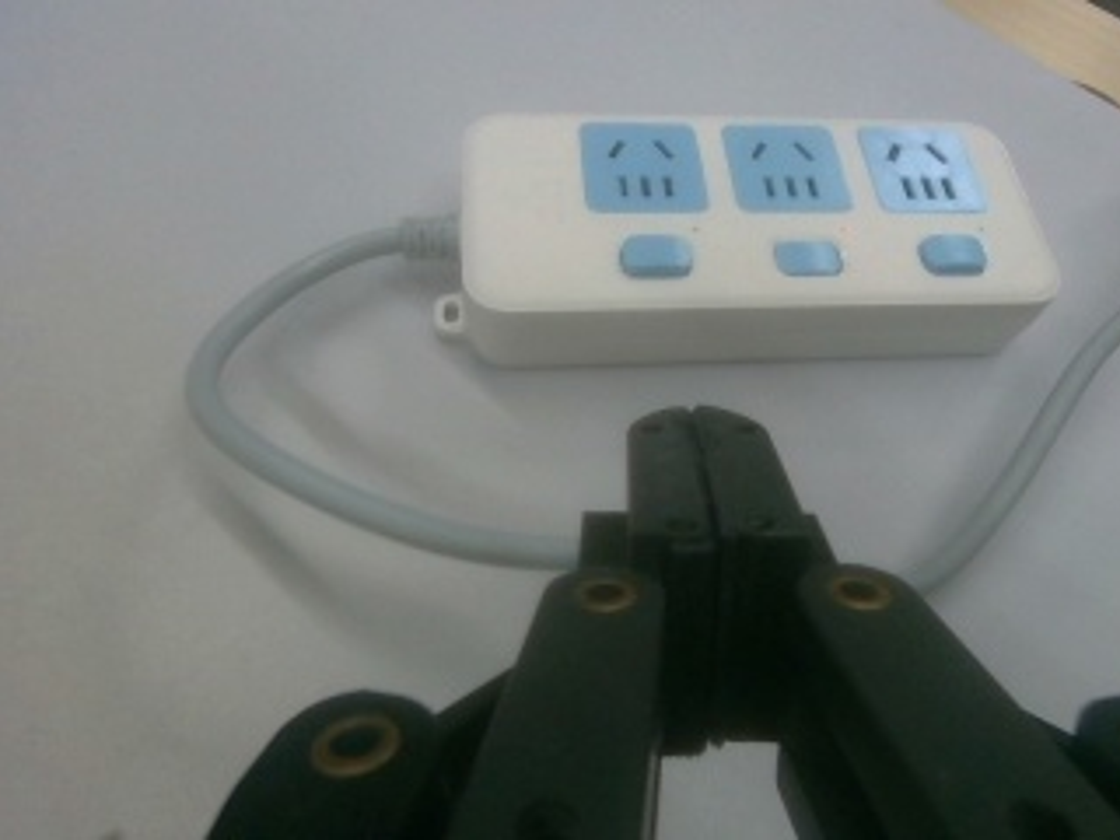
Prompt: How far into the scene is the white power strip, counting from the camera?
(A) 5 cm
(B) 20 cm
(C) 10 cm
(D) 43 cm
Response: B

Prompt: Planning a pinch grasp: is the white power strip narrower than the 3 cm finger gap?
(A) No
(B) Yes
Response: A

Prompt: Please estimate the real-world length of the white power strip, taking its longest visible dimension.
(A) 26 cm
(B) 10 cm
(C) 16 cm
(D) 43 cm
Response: C

